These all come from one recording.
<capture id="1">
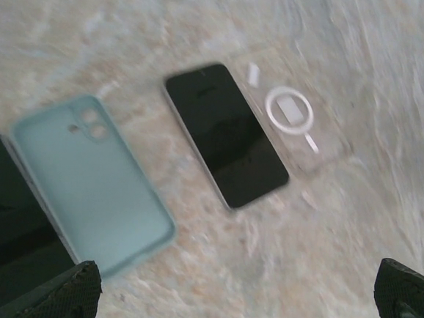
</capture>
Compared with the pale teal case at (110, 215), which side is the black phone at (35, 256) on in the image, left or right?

left

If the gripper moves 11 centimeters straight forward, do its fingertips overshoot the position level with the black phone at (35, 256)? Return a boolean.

true

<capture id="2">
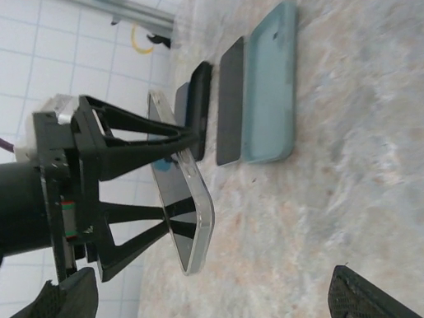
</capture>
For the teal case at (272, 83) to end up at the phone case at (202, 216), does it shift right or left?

left

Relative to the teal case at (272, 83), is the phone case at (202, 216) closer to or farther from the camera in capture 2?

closer

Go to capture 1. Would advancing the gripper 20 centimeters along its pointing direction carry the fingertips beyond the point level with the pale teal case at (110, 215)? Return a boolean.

true

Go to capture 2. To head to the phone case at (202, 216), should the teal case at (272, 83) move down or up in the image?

down

